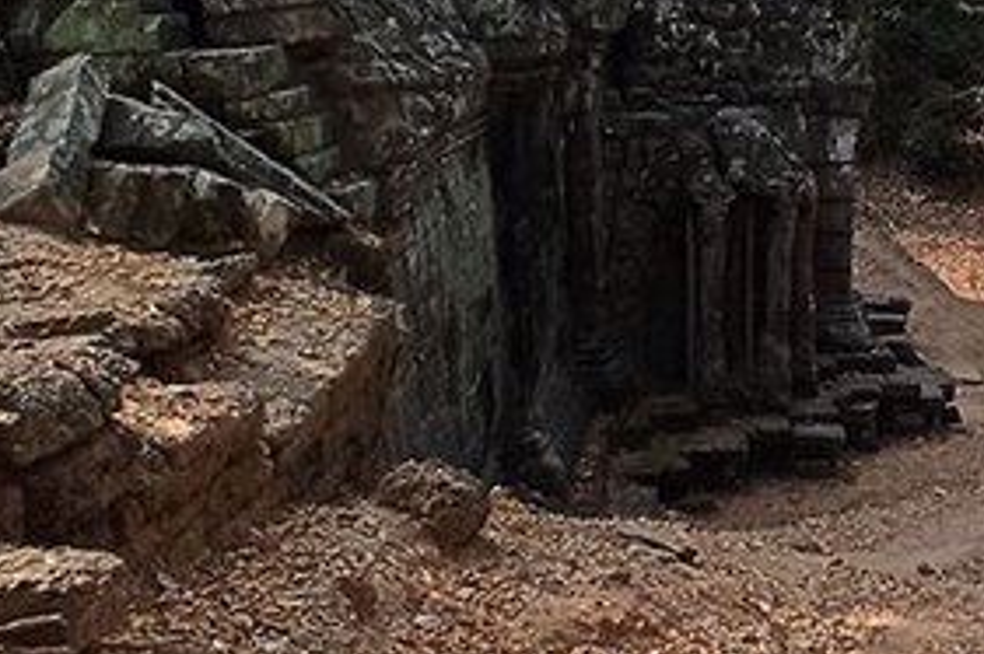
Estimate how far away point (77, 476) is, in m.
3.529
